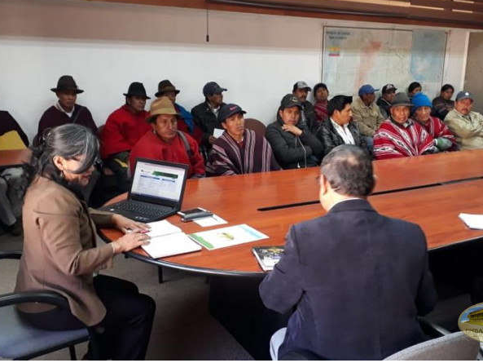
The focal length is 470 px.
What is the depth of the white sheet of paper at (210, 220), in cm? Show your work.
Edge pixels: (193, 221), (227, 223)
True size ≈ 16.1 cm
Apparent size = √((227 − 193)² + (223 − 221)²) = 34 px
Distance = focal length × true size / apparent size = 470 × 16.1 / 34 = 222.6 cm
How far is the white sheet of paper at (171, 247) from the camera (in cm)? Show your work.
Edge pixels: (143, 250), (194, 240)
True size ≈ 20.6 cm
Apparent size = √((194 − 143)² + (250 − 240)²) = 52 px
Distance = focal length × true size / apparent size = 470 × 20.6 / 52 = 186.2 cm
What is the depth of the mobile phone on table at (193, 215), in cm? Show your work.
Edge pixels: (181, 219), (212, 213)
True size ≈ 15.0 cm
Apparent size = √((212 − 181)² + (219 − 213)²) = 32 px
Distance = focal length × true size / apparent size = 470 × 15.0 / 32 = 220.3 cm
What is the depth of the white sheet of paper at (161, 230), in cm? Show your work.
Edge pixels: (147, 233), (179, 227)
True size ≈ 14.6 cm
Apparent size = √((179 − 147)² + (233 − 227)²) = 33 px
Distance = focal length × true size / apparent size = 470 × 14.6 / 33 = 207.9 cm
